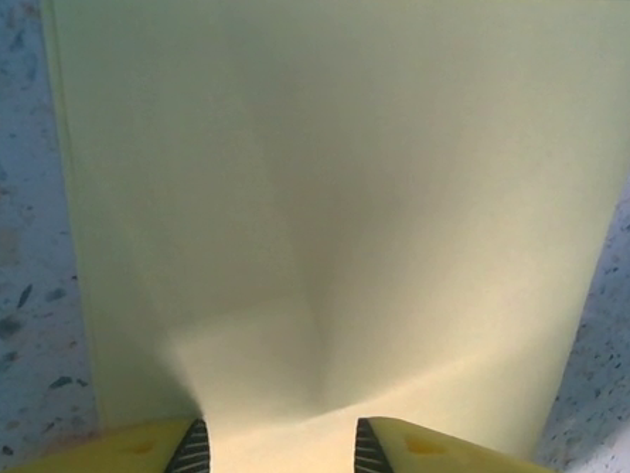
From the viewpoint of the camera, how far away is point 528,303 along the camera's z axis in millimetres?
121

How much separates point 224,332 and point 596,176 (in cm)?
8.1

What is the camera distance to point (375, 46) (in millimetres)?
79

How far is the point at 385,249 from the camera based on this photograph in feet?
0.311

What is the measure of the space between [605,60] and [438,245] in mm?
45

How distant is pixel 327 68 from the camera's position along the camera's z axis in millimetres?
76

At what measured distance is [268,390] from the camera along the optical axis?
0.309 feet

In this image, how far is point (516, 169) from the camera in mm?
102

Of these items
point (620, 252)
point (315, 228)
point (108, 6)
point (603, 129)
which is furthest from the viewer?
point (620, 252)

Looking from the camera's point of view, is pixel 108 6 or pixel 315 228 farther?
pixel 315 228

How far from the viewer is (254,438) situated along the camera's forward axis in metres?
0.098

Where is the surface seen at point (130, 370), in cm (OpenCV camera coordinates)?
(-2.7, 2.0, 8.0)

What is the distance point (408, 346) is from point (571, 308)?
4.6 cm

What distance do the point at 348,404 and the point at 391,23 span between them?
6.8 cm

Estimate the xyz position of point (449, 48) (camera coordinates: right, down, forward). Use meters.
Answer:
(0.020, -0.028, 0.085)

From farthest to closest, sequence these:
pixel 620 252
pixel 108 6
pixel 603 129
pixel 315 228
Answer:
pixel 620 252 > pixel 603 129 > pixel 315 228 > pixel 108 6

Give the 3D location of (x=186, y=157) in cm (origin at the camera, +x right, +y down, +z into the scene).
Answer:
(-1.7, -1.0, 7.1)

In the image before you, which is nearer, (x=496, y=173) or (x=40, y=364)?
(x=40, y=364)

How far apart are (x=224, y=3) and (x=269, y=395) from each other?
0.063m

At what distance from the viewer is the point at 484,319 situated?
0.379 feet

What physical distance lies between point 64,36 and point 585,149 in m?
0.095

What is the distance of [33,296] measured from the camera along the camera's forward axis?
0.068 metres

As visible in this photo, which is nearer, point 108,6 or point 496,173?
point 108,6
